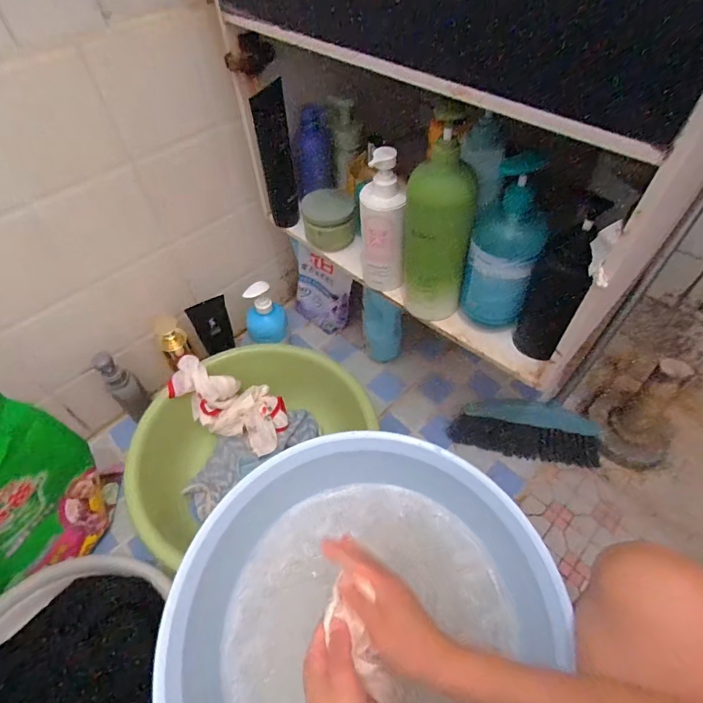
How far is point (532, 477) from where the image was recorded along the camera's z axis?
829 millimetres

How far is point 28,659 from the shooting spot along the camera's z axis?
586mm

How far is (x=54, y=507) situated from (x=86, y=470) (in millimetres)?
66

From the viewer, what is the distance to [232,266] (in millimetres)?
904

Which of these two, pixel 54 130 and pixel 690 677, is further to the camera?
pixel 54 130

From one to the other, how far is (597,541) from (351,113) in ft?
2.884

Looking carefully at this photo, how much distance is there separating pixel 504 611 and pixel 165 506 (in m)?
0.552

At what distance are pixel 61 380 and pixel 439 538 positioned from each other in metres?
0.727

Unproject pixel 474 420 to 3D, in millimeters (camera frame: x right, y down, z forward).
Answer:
(257, 143, 867)

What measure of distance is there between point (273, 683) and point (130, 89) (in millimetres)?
784

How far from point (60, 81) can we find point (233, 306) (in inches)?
19.19

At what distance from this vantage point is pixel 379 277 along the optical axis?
629mm

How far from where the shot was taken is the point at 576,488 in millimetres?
821

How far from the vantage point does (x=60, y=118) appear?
569mm

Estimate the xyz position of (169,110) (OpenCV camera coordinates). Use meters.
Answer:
(-0.286, -0.379, 0.655)

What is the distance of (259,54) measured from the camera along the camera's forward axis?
0.590 meters

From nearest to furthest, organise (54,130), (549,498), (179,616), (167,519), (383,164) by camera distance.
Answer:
(179,616) < (383,164) < (54,130) < (167,519) < (549,498)

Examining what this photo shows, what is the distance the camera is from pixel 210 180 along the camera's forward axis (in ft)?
2.531

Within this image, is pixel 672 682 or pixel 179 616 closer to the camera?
pixel 672 682

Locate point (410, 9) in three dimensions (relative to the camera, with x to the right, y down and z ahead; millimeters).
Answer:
(53, -309, 377)

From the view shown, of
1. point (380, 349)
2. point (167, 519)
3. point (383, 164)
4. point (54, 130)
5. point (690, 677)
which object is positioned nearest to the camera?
point (690, 677)

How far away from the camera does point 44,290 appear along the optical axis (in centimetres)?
69.7

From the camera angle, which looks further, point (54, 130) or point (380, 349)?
point (380, 349)
